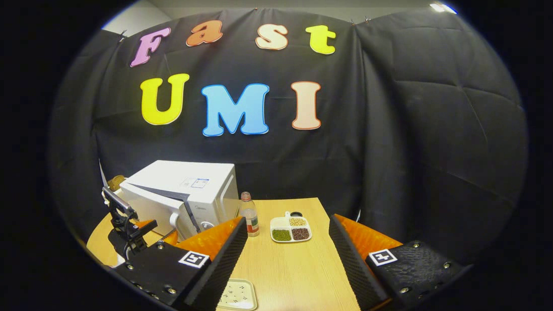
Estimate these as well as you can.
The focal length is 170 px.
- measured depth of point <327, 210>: 98.3 centimetres
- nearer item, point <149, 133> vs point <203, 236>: point <203, 236>
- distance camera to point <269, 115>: 81.6 centimetres
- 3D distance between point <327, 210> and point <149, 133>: 123.9 centimetres
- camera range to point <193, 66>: 66.3 centimetres
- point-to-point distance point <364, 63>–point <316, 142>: 63.0 centimetres
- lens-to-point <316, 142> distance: 87.6 centimetres
